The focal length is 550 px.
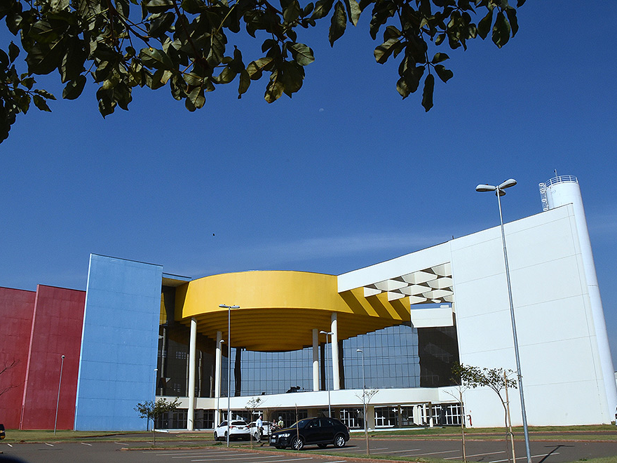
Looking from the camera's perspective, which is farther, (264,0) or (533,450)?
(533,450)

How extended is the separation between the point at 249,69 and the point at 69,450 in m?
28.2

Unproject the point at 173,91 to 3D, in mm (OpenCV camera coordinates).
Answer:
(-1053, -1091, 4294)

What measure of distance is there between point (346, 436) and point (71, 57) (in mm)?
27598

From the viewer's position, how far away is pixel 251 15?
3.49 m

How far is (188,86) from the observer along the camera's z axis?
376cm

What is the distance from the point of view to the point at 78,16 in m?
3.35

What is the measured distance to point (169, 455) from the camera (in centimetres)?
2357

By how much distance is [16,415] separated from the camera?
149 ft

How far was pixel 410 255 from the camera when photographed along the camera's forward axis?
139 feet

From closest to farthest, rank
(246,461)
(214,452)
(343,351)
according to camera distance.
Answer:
(246,461), (214,452), (343,351)

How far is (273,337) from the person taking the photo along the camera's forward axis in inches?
2346

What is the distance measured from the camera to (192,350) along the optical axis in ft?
168

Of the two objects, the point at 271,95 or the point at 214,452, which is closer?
the point at 271,95

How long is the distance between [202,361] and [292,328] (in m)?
12.5

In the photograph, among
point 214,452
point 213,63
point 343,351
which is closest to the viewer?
point 213,63

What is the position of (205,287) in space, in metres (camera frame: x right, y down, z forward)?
(-9.30, 5.05, 49.84)

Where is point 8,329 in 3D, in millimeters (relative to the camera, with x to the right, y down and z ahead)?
(-25815, 8410, 47080)

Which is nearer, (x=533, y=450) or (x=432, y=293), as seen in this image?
(x=533, y=450)

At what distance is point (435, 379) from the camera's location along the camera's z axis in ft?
199

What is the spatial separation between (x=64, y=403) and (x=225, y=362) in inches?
1015

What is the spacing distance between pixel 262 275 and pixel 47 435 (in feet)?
66.3

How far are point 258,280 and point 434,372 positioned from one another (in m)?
25.0
